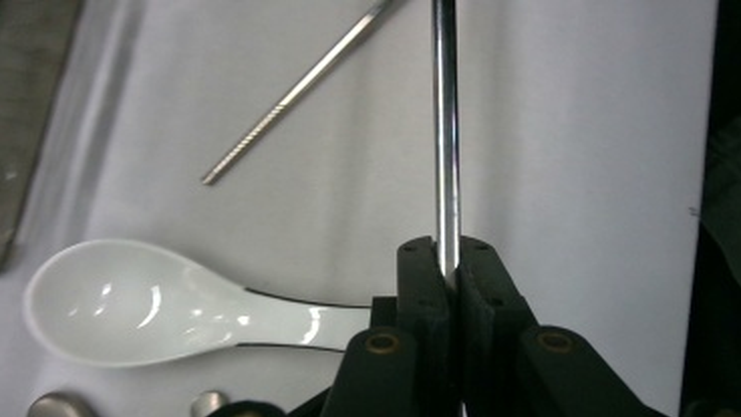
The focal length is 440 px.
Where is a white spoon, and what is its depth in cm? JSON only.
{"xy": [129, 307], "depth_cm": 15.1}
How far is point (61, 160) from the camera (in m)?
0.169
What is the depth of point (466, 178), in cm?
15.6
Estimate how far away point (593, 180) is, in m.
0.152
